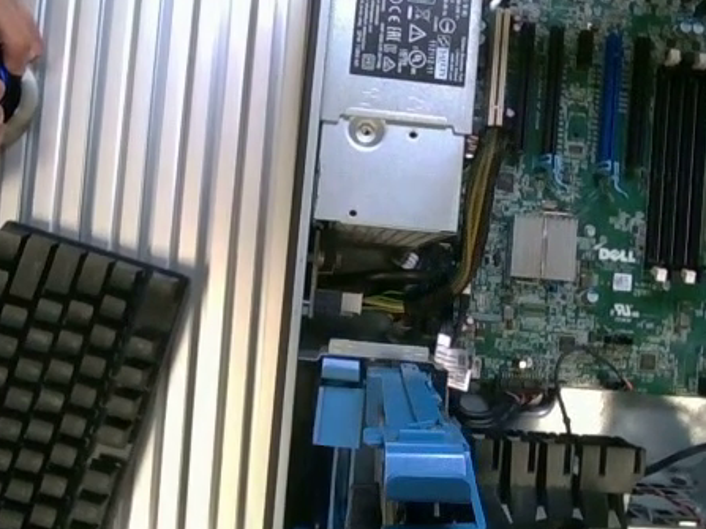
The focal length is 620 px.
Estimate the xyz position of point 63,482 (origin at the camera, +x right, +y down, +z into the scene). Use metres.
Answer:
(-0.177, 0.134, 0.385)

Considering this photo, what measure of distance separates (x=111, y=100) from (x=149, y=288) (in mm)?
139

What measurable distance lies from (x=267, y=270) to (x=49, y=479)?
0.611ft

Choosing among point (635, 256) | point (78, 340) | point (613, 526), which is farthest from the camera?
point (635, 256)

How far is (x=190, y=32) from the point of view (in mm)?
436

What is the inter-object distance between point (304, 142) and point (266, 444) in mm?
243

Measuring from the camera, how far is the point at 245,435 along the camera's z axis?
1.404ft

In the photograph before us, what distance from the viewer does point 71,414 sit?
387 millimetres

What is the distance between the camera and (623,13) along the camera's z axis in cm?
42.2

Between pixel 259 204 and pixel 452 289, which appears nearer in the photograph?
pixel 452 289

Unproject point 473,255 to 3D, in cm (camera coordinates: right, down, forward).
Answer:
(6.6, -0.5, 33.9)

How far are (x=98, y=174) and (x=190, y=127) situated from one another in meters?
0.070

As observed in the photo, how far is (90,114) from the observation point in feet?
1.413

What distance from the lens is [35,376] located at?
388 millimetres

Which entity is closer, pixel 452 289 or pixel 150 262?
pixel 452 289

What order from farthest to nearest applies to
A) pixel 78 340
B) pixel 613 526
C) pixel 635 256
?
1. pixel 635 256
2. pixel 78 340
3. pixel 613 526

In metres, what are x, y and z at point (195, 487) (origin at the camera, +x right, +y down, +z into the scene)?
(-0.107, 0.152, 0.426)

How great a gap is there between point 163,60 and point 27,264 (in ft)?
0.539

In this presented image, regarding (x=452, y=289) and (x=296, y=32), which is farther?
(x=296, y=32)

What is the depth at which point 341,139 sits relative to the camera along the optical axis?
0.873 ft

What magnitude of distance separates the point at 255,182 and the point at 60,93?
0.478 ft

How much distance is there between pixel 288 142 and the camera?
0.437m

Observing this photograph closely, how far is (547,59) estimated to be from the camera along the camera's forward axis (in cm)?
41.9
